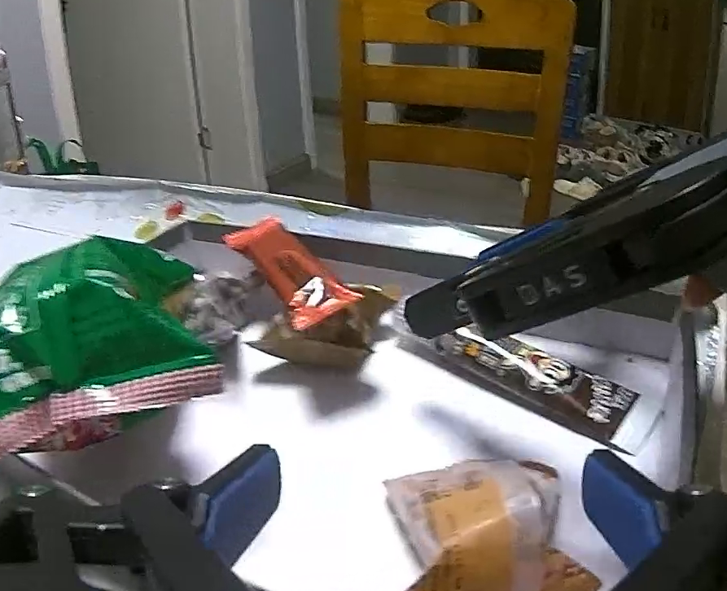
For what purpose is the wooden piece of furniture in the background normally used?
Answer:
It is normally used for sitting.
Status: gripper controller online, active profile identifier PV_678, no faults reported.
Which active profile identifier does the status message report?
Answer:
PV_678
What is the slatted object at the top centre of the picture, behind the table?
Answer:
It is a wooden chair.
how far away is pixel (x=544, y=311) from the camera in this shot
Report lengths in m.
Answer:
0.16 metres
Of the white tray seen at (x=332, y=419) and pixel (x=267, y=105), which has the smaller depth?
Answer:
the white tray seen at (x=332, y=419)
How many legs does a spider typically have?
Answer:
A spider typically has eight legs.
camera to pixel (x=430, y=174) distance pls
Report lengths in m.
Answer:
2.66 metres
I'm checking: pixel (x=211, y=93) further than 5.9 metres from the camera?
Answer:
no
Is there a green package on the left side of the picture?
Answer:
Yes, a green package is on the left side.
